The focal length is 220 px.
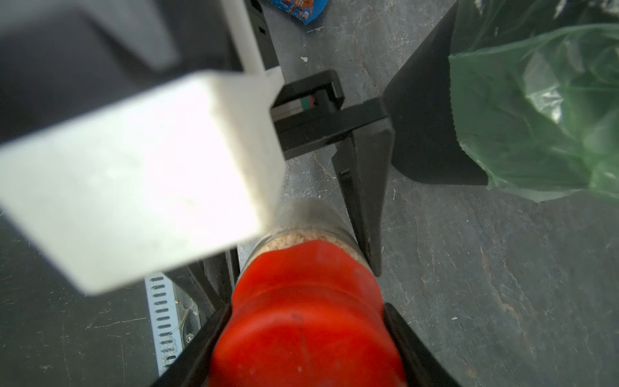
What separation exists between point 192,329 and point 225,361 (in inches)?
12.74

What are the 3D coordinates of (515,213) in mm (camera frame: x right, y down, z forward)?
(335, 31, 341)

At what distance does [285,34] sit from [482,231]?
41.3 cm

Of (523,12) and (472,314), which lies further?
(472,314)

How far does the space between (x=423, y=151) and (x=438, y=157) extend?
0.063ft

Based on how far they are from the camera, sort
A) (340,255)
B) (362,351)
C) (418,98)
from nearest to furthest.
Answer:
1. (362,351)
2. (340,255)
3. (418,98)

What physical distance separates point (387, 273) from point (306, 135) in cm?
30.6

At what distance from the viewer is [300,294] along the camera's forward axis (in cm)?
6.5

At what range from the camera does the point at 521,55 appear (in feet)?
0.339

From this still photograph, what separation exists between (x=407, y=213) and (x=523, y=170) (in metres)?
0.190

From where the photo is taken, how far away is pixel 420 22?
0.329m

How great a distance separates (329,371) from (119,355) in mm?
413

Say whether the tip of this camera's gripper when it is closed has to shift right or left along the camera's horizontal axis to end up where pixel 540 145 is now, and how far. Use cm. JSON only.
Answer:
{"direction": "right", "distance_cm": 13.3}

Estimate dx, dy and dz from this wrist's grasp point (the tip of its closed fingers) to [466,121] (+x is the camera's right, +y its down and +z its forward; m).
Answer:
(0.123, -0.101, 0.069)

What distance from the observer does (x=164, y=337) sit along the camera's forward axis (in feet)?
1.039

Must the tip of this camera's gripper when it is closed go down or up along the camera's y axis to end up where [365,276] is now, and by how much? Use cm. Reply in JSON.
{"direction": "up", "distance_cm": 2.0}

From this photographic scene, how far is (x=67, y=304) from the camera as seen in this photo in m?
0.310

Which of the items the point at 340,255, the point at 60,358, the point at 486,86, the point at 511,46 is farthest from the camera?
the point at 60,358

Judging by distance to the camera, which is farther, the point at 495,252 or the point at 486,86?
the point at 495,252

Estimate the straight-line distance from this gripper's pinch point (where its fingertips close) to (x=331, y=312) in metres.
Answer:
0.039

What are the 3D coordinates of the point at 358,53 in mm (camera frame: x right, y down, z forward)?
(84, -196, 326)

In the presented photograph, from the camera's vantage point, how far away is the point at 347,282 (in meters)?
0.075

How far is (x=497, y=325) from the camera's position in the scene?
343mm

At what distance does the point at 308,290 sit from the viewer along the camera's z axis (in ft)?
0.219

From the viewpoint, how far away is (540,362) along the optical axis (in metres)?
0.346

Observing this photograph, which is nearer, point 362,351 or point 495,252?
point 362,351

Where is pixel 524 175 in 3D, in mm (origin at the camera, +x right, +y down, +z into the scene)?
(156, -11, 152)
